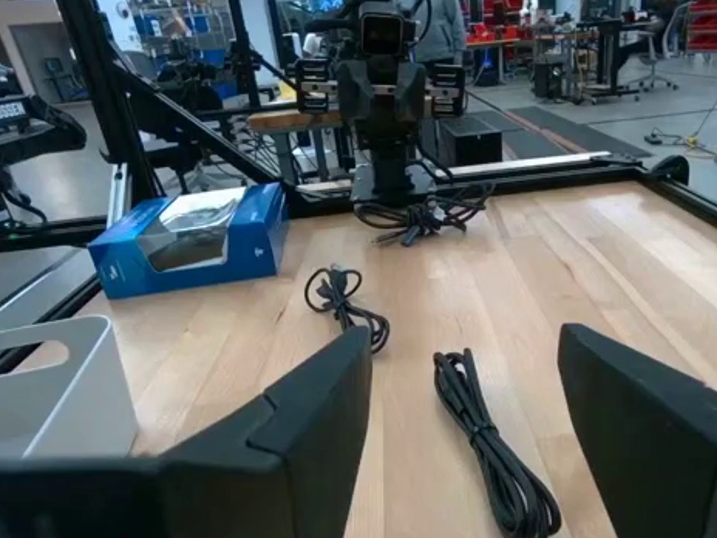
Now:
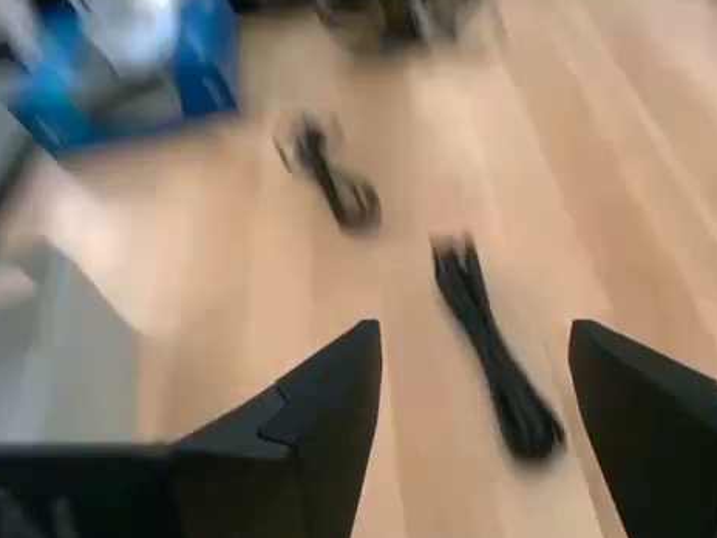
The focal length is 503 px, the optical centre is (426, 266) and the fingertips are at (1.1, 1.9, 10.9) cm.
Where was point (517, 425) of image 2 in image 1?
[510, 500]
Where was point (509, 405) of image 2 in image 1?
[502, 484]
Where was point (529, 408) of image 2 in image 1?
[522, 485]
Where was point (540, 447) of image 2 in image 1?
[531, 526]
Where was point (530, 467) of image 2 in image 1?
out of view
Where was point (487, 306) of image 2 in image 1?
[482, 403]
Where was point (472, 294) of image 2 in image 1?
[469, 394]
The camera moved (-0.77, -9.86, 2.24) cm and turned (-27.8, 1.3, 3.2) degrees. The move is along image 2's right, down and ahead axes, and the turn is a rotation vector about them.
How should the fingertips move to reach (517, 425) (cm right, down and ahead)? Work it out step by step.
Match in image 1: (510, 500)
Lens distortion: small
Corrected for the turn = (510, 500) rotated by (27.8, -1.3, -3.2) degrees = (496, 237)
Disparity in y = 237 − 425 = -188 px
Pixels from centre = 237 − 266 = -29 px
Depth = (focal length × move down − pixels from centre × move ahead) ÷ disparity = (503 × (-9.86) − (-29) × 2.24) ÷ (-188) = (-4959.58 − (-64.96)) ÷ (-188) = -4894.62 ÷ (-188) = 26.0 cm
Right of the camera = (x − centre x) × depth ÷ focal length = (517 − 426) × 26.0 ÷ 503 = 4.7 cm
Down from the camera = (y − centre y) × depth ÷ focal length = (425 − 266) × 26.0 ÷ 503 = 8.2 cm
Offset = (right, down, depth) − fingertips = (4.7, 8.2, 26.0) − (1.1, 1.9, 10.9) = (3.6, 6.3, 15.1) cm
Between the fingers? no
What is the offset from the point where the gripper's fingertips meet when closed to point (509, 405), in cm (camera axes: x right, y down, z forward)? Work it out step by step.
Match in image 1: (502, 484)
Lens distortion: small
Corrected for the turn = (502, 484) rotated by (27.8, -1.3, -3.2) degrees = (489, 224)
Disparity in y = 224 − 405 = -181 px
Pixels from centre = 224 − 266 = -42 px
Depth = (focal length × move down − pixels from centre × move ahead) ÷ disparity = (503 × (-9.86) − (-42) × 2.24) ÷ (-181) = (-4959.58 − (-94.08)) ÷ (-181) = -4865.5 ÷ (-181) = 26.9 cm
Right of the camera = (x − centre x) × depth ÷ focal length = (509 − 426) × 26.9 ÷ 503 = 4.4 cm
Down from the camera = (y − centre y) × depth ÷ focal length = (405 − 266) × 26.9 ÷ 503 = 7.4 cm
Offset = (right, down, depth) − fingertips = (4.4, 7.4, 26.9) − (1.1, 1.9, 10.9) = (3.3, 5.5, 16.0) cm
Between the fingers? no
